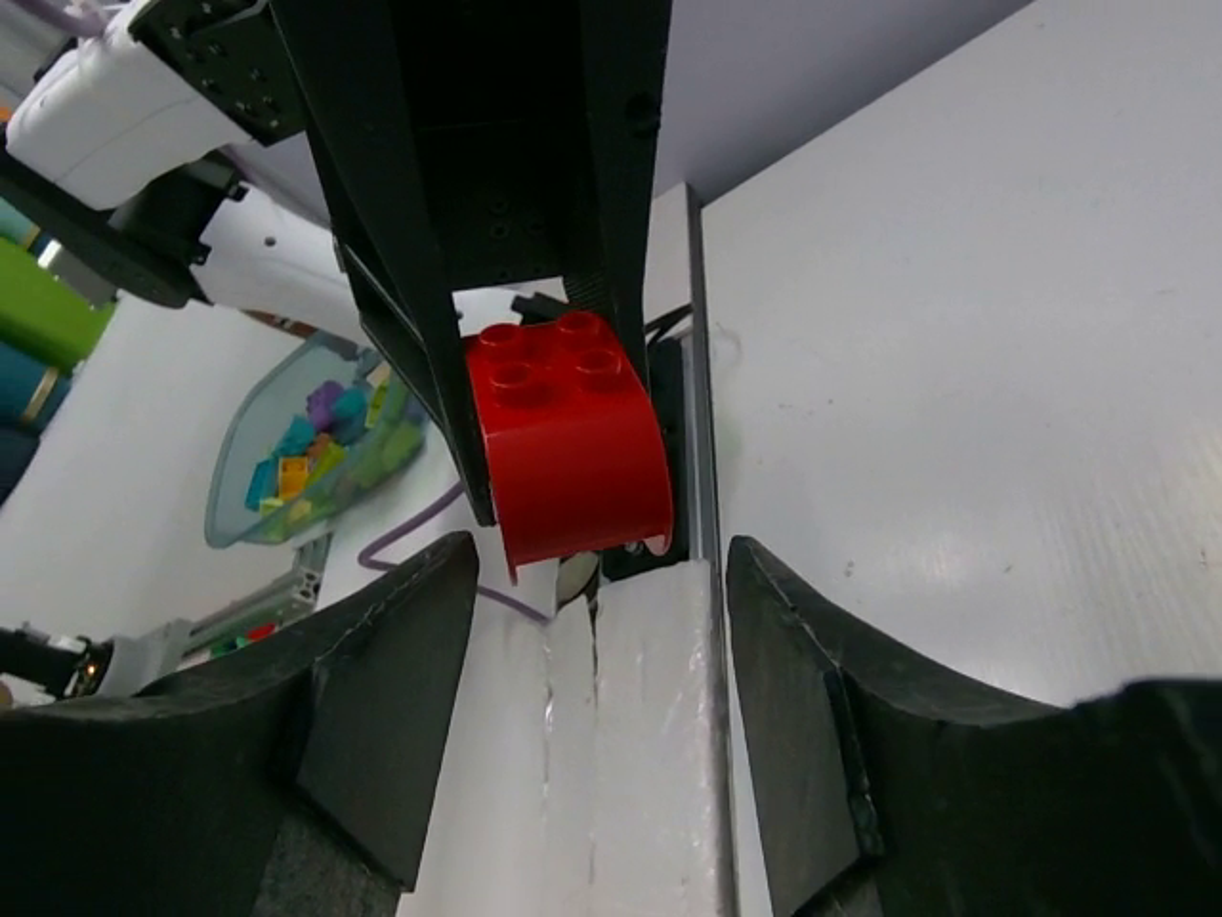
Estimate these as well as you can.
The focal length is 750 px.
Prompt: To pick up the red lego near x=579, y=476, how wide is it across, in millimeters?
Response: approximately 32 millimeters

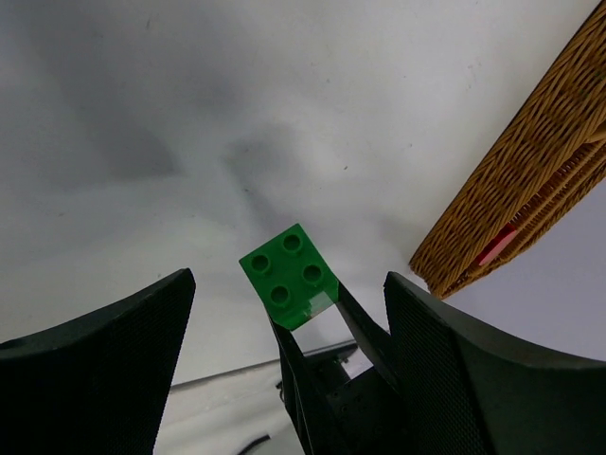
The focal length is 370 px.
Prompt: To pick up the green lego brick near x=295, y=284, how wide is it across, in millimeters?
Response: approximately 29 millimeters

